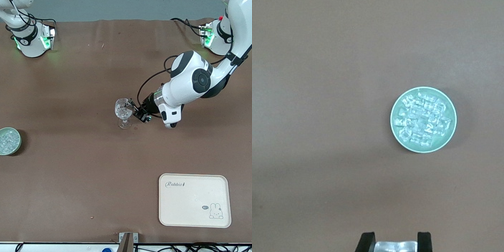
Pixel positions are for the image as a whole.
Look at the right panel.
width of the green bowl near (423, 120):
5 inches
